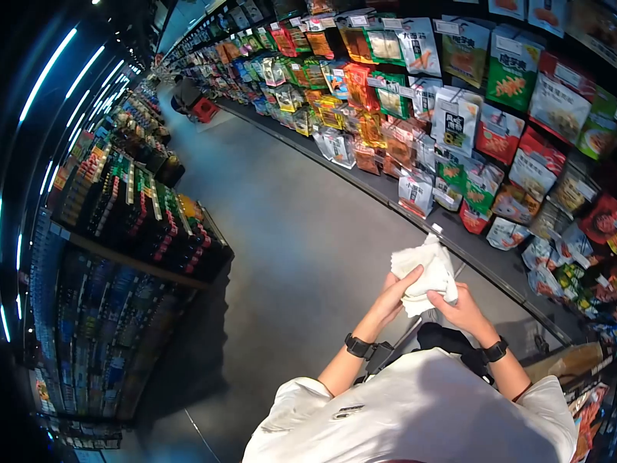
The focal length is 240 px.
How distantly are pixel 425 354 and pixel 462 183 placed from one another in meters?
0.948

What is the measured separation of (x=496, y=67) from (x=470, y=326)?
71.9 cm

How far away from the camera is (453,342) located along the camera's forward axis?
501mm

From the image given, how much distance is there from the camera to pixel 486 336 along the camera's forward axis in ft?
1.020

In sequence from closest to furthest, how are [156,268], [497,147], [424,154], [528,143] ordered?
[528,143] < [497,147] < [424,154] < [156,268]

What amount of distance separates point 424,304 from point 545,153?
638 mm

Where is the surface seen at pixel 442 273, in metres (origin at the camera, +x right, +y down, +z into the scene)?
(0.229, 0.073, 0.357)

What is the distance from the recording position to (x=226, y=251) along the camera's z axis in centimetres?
215.5

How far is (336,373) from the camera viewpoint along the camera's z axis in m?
0.409

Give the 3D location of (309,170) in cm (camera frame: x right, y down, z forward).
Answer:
(-0.2, -52.5, 201.5)

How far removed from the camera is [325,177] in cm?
193.2

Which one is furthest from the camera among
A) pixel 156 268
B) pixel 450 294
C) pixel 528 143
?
pixel 156 268

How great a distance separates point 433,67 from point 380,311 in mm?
834

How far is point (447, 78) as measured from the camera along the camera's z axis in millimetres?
690

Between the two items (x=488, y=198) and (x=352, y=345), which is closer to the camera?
(x=352, y=345)

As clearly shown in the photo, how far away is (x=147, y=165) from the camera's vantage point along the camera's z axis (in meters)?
2.810

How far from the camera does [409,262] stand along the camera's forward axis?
436 mm

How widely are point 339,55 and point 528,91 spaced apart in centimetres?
84.1

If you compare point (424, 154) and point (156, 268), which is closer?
point (424, 154)

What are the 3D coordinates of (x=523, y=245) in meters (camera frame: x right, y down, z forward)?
(1.256, 0.075, 0.966)

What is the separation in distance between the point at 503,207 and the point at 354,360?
101.0 centimetres

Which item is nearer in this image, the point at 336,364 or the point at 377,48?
the point at 336,364

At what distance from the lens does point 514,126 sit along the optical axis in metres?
0.525
